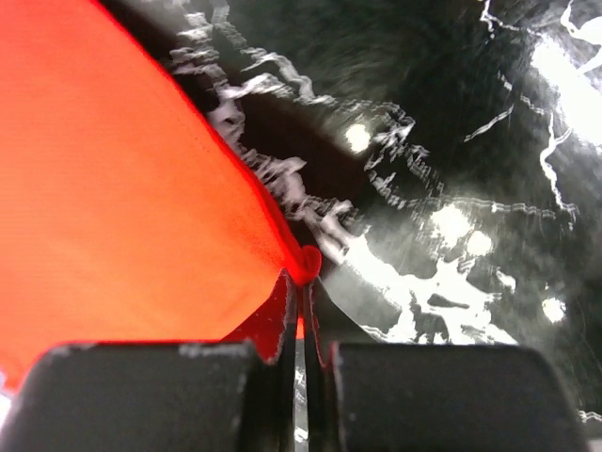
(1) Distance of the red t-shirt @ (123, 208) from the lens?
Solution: 19.3 centimeters
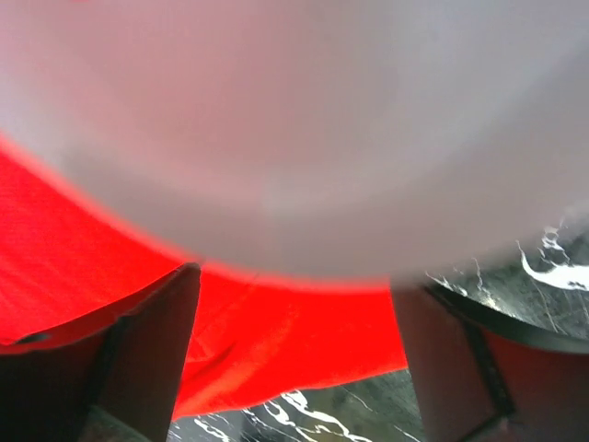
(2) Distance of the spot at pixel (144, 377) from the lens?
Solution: 9.7 centimeters
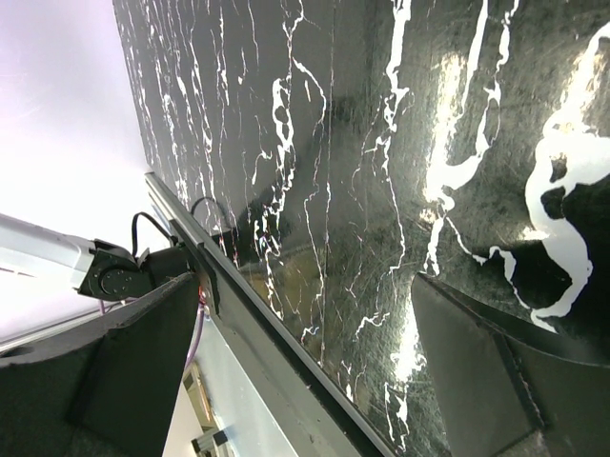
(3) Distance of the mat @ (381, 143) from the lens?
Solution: 16.8 centimeters
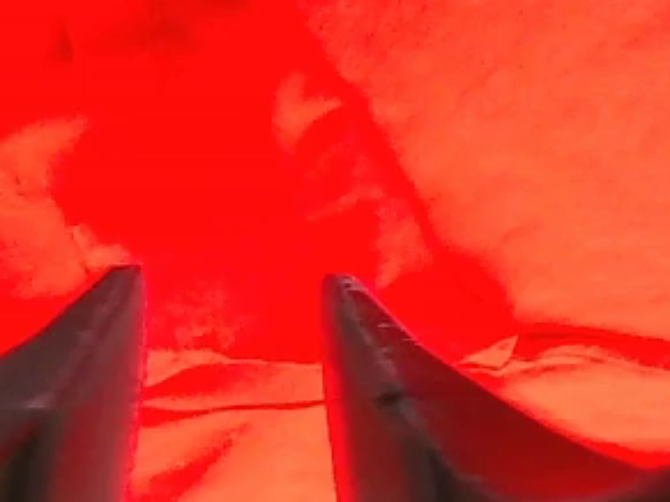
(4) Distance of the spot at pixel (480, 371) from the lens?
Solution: 32.1 centimeters
